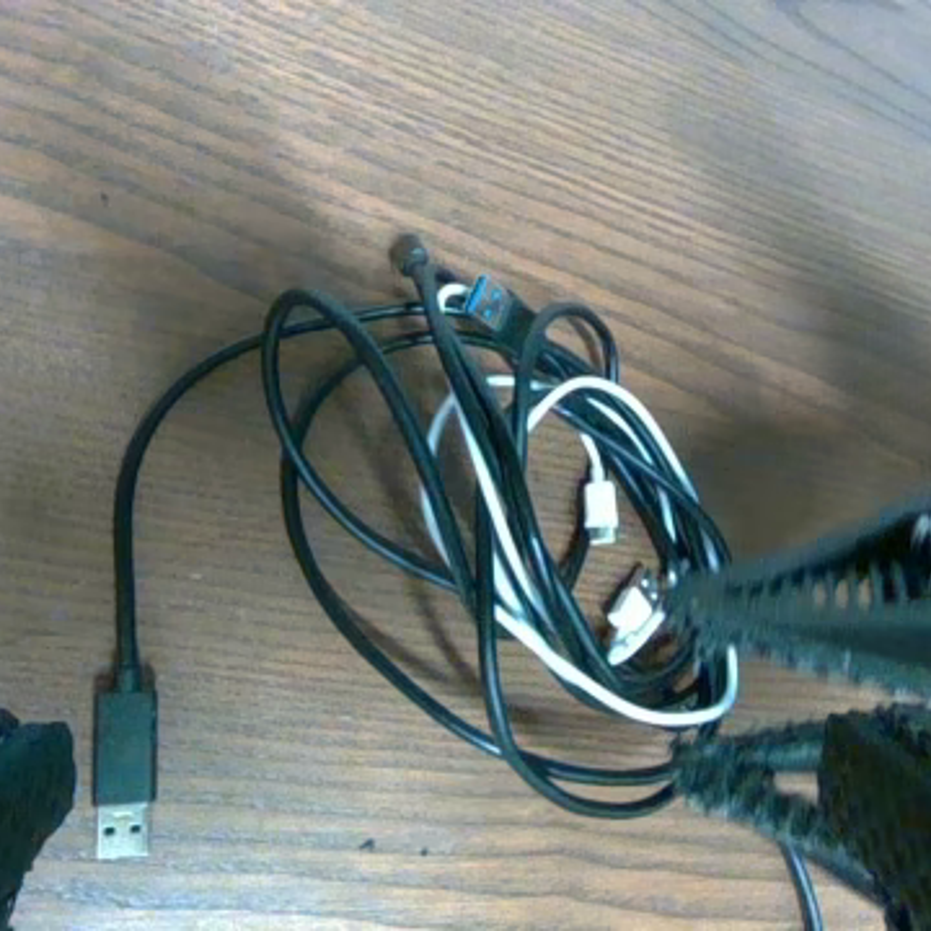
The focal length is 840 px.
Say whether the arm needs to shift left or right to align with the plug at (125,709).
left

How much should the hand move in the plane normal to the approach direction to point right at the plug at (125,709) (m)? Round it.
left by 0.08 m / down by 0.08 m

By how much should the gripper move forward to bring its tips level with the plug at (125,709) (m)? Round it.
approximately 0.09 m

